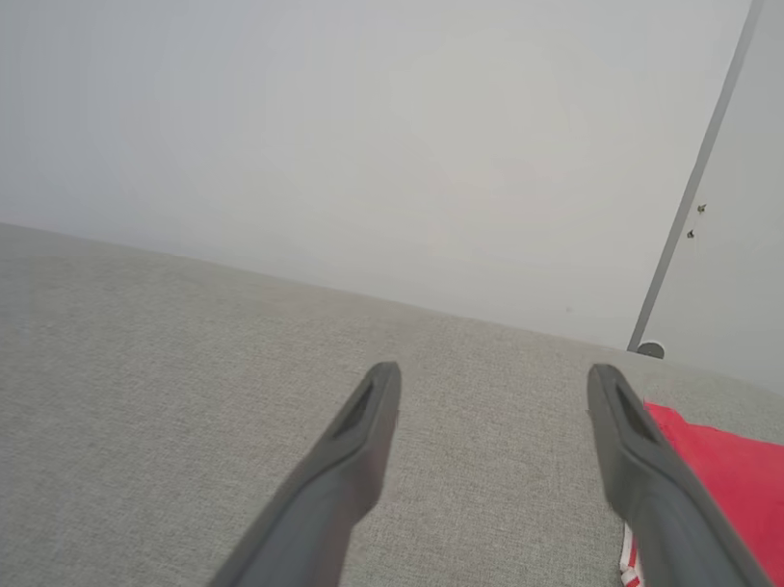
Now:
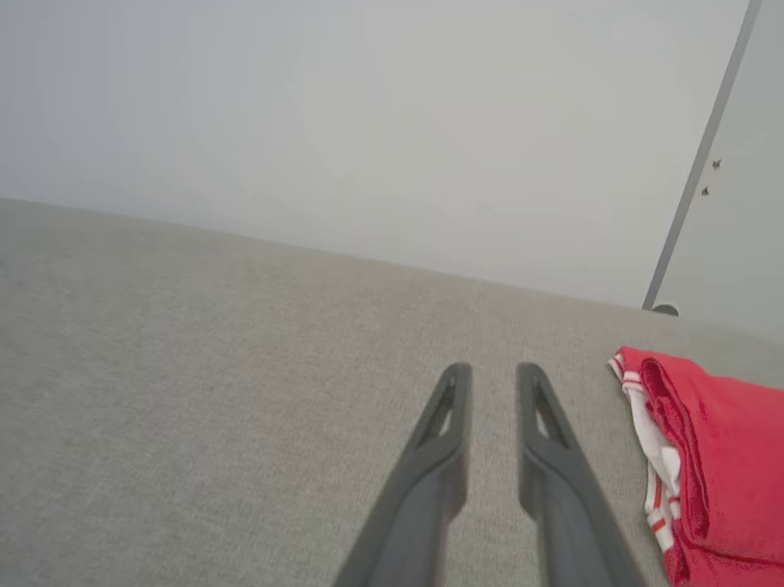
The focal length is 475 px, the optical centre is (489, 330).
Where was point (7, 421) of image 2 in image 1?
out of view
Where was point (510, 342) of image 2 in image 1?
[493, 385]
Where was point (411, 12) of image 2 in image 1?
[407, 57]
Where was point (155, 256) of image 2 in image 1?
[141, 289]
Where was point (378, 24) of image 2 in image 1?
[374, 67]
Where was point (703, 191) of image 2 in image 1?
[689, 233]
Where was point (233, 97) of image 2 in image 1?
[229, 130]
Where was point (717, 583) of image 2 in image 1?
out of view
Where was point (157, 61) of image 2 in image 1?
[156, 93]
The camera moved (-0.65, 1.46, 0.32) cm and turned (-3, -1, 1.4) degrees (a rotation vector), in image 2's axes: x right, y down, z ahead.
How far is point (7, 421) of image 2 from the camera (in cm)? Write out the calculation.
Same point in image 1: out of view, so can't triangulate
Depth ≈ 24.7 cm
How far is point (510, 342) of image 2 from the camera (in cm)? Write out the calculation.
Same point in image 1: (493, 385)
Lens distortion: small
Corrected for the turn = (493, 385) rotated by (3, 1, -1.4) degrees = (502, 360)
Shift in y = 360 - 342 = 18 px
Pixels from centre = 360 - 330 = 30 px
Depth = (focal length * move down - pixels from centre * move ahead) / shift = (475 * 1.46 - 30 * 0.32) / 18 = (693.5 - 9.6) / 18 = 683.9 / 18 = 38.0 cm
